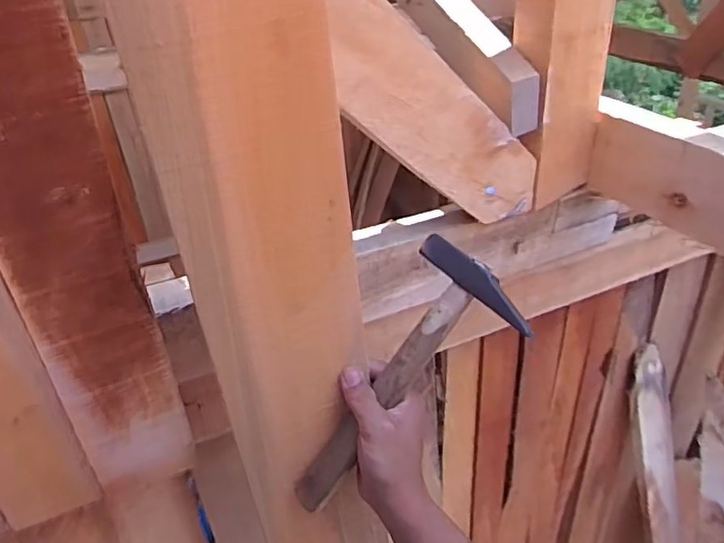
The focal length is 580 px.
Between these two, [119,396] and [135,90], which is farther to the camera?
[119,396]

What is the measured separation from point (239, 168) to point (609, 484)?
1012 mm

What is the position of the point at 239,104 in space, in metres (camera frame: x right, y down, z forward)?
(-0.073, -0.099, 0.346)

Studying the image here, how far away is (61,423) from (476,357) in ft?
1.639

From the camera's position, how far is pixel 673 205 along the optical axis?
1.837 feet

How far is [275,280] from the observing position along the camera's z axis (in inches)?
16.27

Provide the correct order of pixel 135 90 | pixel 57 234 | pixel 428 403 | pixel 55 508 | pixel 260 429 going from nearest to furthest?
pixel 135 90, pixel 57 234, pixel 260 429, pixel 55 508, pixel 428 403

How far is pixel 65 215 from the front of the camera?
0.400 metres

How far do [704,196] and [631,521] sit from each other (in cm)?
81.0

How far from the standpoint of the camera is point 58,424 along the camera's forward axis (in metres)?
0.485

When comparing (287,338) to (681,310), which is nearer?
(287,338)

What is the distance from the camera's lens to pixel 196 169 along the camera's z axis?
13.96 inches

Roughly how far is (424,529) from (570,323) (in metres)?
0.450

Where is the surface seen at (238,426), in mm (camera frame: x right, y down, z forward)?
(-97, 122, 457)

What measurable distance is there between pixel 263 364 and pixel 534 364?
49.2cm

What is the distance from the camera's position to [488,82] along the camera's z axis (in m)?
0.559

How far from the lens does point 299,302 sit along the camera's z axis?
42.9cm

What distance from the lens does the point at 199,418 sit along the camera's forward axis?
1.833ft

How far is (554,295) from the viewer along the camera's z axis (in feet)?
2.445

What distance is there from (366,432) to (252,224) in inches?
7.46

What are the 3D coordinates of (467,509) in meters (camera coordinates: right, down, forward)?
(0.166, 0.376, 0.921)

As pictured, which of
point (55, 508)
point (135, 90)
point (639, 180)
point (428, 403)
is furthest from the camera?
point (428, 403)
